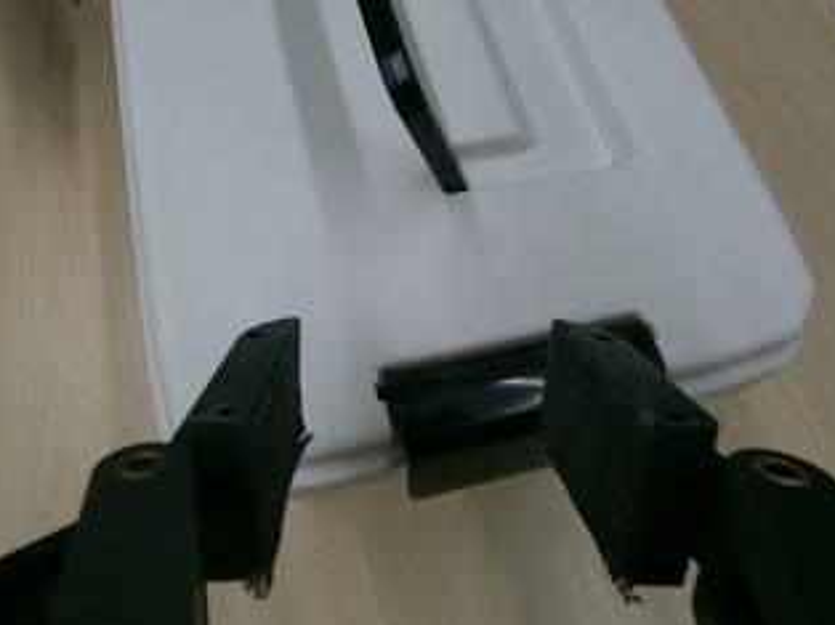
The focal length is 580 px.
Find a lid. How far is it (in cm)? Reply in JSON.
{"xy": [336, 200], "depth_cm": 16.0}
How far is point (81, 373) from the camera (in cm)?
28.8
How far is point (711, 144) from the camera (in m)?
0.169
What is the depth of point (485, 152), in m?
0.172
